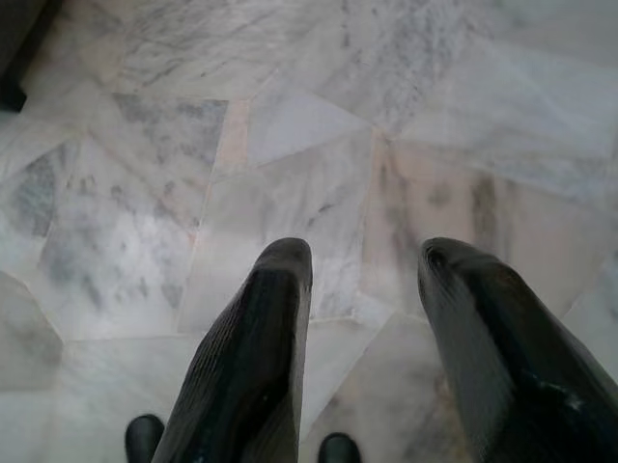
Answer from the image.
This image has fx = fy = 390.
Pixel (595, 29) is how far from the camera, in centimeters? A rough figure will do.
Looks like 87 centimeters.
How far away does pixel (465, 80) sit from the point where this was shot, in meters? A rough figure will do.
It's roughly 0.87 meters from the lens.
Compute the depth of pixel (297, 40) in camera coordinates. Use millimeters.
Roughly 925 millimeters from the viewpoint.
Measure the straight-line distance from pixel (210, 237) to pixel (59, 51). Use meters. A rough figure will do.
Roughly 0.65 meters in a straight line.
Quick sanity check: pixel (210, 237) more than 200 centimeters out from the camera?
No
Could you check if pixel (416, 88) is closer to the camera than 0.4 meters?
No
